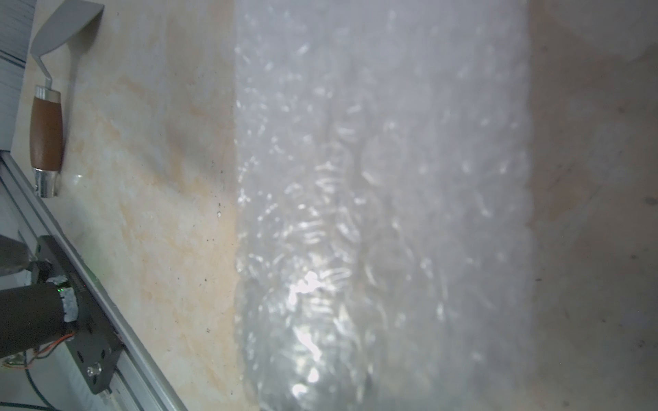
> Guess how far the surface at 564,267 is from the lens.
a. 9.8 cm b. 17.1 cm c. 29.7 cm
a
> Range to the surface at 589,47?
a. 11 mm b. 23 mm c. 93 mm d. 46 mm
c
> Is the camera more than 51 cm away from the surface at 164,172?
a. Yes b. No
b
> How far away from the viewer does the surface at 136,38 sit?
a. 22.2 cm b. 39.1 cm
a
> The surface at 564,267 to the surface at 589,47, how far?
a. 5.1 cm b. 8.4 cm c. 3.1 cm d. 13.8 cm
b
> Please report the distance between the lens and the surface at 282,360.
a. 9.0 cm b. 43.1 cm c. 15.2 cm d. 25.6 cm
c
